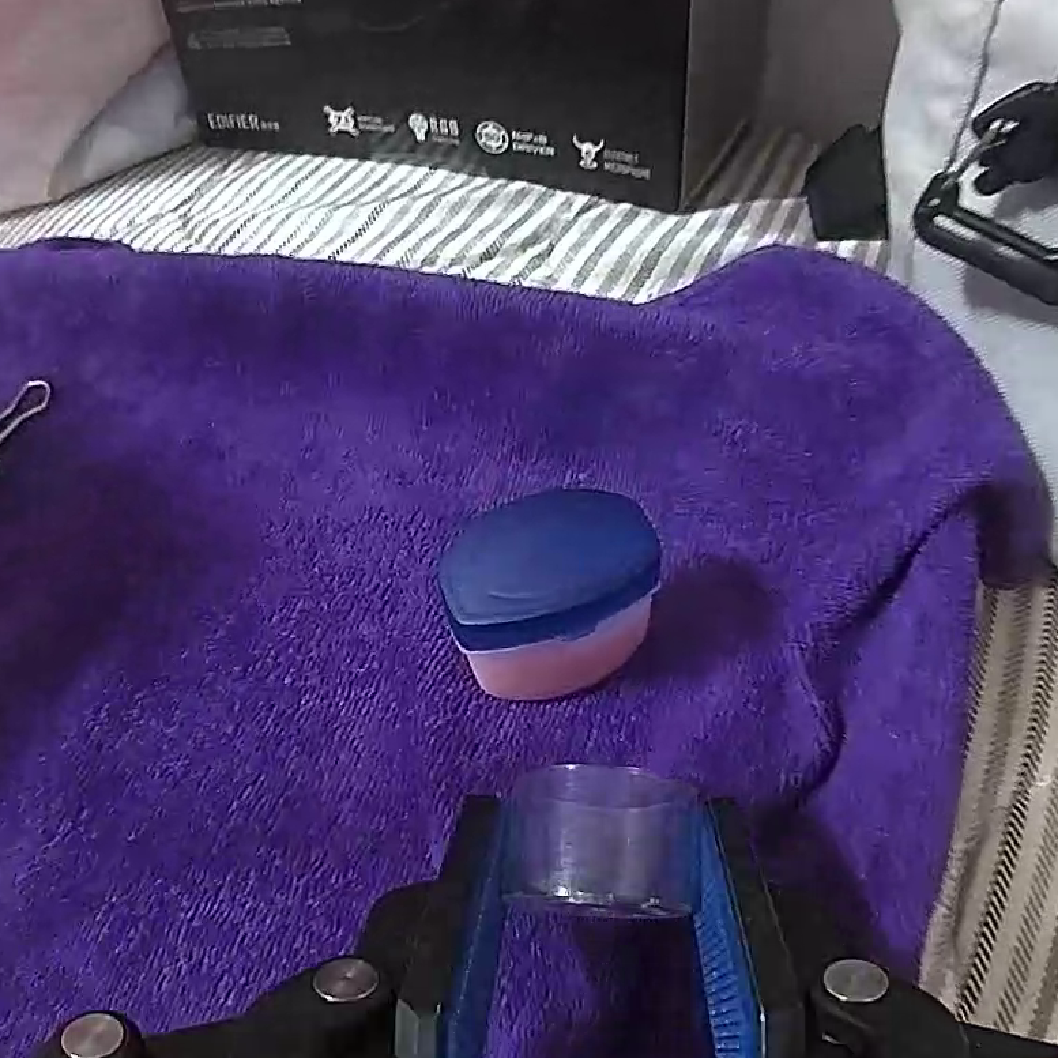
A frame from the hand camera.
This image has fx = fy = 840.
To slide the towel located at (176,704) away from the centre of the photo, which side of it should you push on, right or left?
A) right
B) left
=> A
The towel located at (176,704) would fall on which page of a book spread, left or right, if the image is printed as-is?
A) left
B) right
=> A
